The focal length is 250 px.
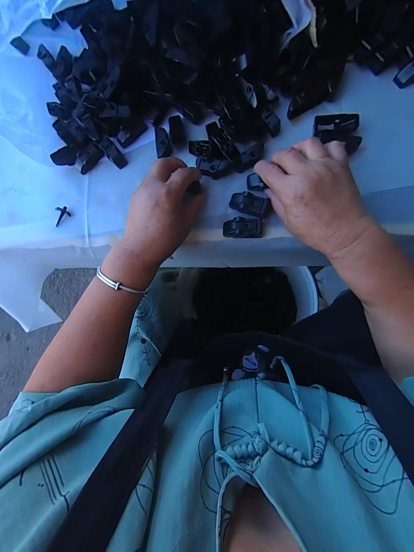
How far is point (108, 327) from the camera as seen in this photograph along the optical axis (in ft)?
0.917

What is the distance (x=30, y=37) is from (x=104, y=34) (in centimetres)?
16.0

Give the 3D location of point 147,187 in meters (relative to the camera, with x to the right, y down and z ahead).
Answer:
(-0.066, -0.098, 0.280)

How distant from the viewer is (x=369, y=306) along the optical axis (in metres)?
0.267

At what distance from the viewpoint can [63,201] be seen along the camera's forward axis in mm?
368

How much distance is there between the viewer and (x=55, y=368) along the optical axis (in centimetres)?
26.4

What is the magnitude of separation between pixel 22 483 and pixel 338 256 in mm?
328

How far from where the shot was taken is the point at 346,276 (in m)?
0.266

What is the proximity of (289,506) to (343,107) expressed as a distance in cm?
42.5

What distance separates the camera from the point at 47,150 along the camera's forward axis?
37.7 cm

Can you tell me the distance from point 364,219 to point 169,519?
0.958 feet

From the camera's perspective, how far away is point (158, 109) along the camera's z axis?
350 millimetres

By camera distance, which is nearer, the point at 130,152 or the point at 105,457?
the point at 105,457

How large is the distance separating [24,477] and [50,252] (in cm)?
43.6

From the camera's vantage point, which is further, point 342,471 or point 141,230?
point 141,230

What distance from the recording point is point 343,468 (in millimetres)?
187

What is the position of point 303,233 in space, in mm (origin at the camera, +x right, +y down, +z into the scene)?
(104, -46, 271)

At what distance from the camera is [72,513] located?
0.479 ft

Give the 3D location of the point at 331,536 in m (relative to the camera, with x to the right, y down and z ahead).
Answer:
(0.076, 0.159, 0.153)

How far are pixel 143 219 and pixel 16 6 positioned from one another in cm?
22.4

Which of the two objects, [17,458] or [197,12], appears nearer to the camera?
[17,458]

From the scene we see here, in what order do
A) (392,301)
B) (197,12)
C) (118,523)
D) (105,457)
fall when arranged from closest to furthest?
(118,523), (105,457), (392,301), (197,12)

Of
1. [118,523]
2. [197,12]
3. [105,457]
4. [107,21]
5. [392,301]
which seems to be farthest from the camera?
[107,21]
